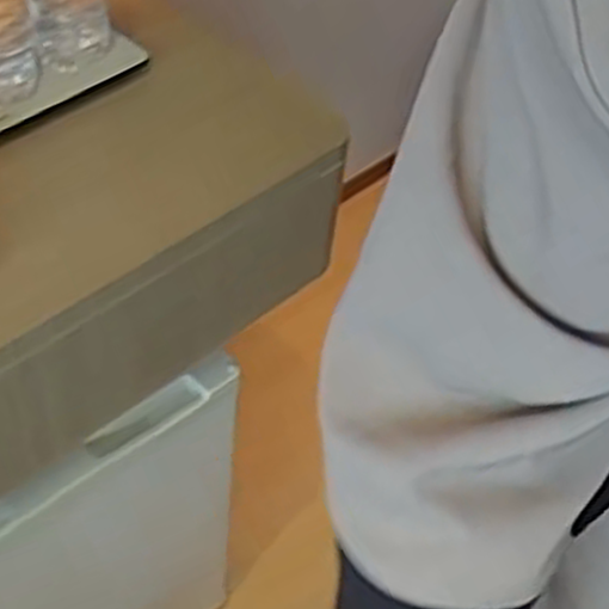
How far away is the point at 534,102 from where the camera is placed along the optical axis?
0.28m

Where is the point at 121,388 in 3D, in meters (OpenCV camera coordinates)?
(-0.141, 0.065, 0.720)

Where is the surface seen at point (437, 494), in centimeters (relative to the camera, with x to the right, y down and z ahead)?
(5.3, 7.7, 38.8)

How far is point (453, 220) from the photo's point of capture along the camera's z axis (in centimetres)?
34.5

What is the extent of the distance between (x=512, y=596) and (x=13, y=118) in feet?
1.68

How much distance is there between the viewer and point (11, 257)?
2.079 feet

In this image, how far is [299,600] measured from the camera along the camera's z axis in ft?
3.91

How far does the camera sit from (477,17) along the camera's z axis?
0.33 metres

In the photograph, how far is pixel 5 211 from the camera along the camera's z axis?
660 millimetres

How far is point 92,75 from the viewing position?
75.9 cm

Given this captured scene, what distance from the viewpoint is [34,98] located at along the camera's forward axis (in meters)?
0.73

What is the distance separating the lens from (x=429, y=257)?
0.35 meters

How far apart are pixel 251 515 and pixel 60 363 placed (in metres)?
0.80

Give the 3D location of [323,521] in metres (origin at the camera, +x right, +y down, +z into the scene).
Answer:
(0.023, 0.285, 1.245)
